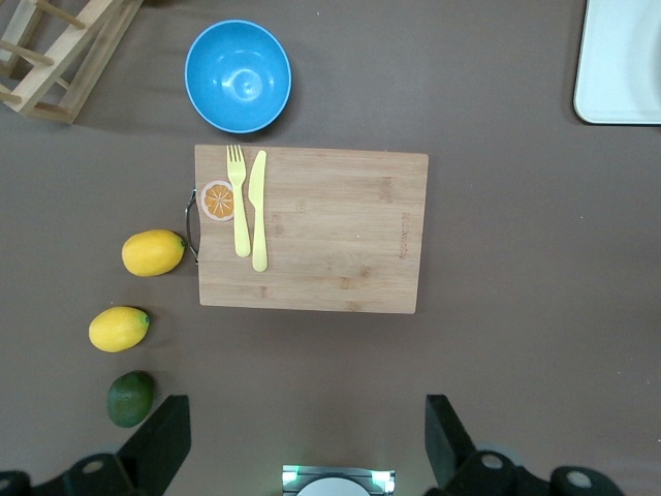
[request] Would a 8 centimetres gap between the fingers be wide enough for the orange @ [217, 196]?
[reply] yes
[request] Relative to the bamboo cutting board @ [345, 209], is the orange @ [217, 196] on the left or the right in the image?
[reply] left
